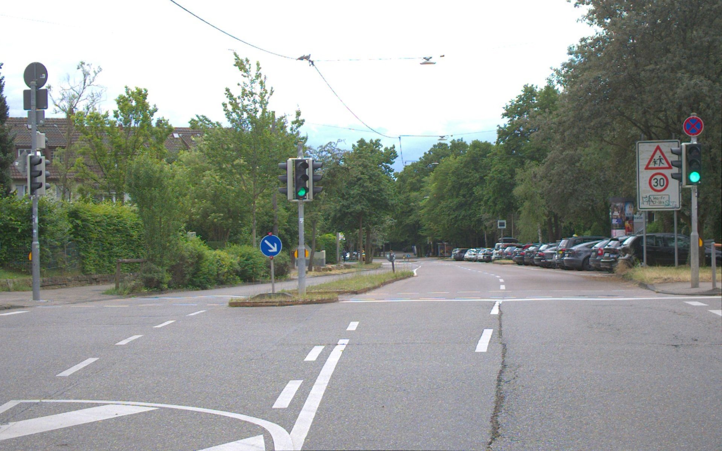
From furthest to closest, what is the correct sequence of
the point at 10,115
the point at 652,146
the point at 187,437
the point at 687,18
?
the point at 10,115 → the point at 652,146 → the point at 687,18 → the point at 187,437

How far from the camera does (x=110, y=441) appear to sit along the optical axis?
8.53 metres

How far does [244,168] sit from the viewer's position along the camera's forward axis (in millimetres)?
49059

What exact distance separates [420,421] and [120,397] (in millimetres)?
2750

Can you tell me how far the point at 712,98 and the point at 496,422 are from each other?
28777 mm

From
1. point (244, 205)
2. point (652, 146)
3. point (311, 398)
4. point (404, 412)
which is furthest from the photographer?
point (244, 205)

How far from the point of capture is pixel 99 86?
67442 mm

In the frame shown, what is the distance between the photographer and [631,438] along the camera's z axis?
8.33 m

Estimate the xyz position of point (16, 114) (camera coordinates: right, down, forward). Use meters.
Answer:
(-21.11, -6.57, 79.52)

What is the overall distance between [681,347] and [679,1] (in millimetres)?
22677

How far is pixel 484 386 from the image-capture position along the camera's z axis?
10.8 metres

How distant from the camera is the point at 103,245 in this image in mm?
39837

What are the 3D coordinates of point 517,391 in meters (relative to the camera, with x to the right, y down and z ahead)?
(1.30, 1.38, 10.54)

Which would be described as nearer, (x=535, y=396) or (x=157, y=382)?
(x=535, y=396)

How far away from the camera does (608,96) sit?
124ft

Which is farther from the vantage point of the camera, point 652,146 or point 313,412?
point 652,146

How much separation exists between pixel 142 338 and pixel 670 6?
2343cm

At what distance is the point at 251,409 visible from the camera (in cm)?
973

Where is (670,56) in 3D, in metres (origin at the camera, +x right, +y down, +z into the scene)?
(8.57, -4.49, 35.43)

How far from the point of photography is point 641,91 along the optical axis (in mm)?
36048

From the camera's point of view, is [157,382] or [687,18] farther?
[687,18]

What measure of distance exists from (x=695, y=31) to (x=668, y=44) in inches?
40.2

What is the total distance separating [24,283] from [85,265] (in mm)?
5570
